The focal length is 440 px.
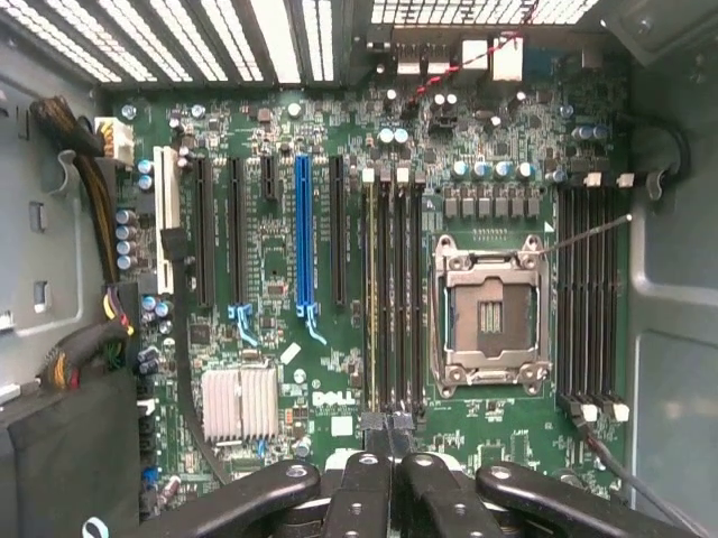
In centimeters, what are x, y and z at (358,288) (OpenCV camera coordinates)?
(0.0, 0.9, 27.8)

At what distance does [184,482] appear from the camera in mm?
279

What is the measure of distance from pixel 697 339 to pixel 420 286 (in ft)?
0.498

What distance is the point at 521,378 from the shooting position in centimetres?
28.0

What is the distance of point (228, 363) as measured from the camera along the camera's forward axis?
277mm

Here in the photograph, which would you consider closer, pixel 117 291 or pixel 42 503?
pixel 42 503

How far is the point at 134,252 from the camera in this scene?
0.884 ft

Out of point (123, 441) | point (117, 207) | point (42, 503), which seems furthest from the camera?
point (117, 207)

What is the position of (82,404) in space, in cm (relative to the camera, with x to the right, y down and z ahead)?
(-12.7, 6.0, 20.2)

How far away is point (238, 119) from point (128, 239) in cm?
9.9

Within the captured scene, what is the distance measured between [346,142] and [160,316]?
0.518ft

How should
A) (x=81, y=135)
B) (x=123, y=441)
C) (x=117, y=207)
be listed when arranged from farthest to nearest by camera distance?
(x=117, y=207), (x=123, y=441), (x=81, y=135)

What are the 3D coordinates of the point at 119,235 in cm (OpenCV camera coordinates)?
(-14.3, -2.3, 26.3)

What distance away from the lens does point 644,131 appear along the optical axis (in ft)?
0.887

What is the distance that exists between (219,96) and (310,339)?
0.160 m

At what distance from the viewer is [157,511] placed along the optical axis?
276 millimetres

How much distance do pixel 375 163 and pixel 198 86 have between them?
11.7cm

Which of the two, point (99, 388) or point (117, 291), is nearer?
point (99, 388)

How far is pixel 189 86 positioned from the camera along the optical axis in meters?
0.266

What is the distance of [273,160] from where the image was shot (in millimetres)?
264

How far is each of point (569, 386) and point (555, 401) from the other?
0.045 feet

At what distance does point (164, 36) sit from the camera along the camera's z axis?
204mm

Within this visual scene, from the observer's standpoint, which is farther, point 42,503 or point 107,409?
point 107,409
